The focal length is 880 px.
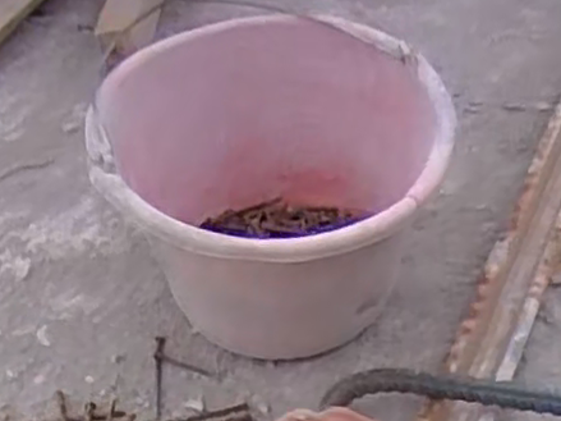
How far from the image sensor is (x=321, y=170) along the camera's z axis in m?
0.707

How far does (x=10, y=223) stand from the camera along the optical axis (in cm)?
77.2

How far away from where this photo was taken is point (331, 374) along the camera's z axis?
61.6 cm

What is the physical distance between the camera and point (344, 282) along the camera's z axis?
54.2 cm

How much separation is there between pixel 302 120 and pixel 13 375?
28.7 centimetres

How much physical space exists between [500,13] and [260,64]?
0.398 meters

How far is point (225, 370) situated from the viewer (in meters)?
0.626

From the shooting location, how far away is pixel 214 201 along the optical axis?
2.358 feet

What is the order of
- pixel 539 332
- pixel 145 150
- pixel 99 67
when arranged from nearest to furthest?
pixel 539 332, pixel 145 150, pixel 99 67

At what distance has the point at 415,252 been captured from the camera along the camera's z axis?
68.8 cm

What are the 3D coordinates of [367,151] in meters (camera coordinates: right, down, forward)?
(0.066, -0.043, 0.672)

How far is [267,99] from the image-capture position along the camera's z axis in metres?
0.680

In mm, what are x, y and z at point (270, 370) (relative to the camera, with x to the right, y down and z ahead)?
(-7, 113, 619)

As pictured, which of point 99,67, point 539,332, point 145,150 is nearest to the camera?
point 539,332

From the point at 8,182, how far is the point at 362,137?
1.114ft

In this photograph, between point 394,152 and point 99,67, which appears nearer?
point 394,152

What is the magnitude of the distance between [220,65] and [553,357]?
317 mm

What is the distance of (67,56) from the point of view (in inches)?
38.02

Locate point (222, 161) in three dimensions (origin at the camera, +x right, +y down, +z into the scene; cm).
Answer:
(-4.5, -3.7, 70.5)

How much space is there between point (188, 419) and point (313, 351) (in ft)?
0.324

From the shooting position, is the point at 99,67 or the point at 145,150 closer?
the point at 145,150

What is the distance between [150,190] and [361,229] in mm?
259

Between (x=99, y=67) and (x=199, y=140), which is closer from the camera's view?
(x=199, y=140)
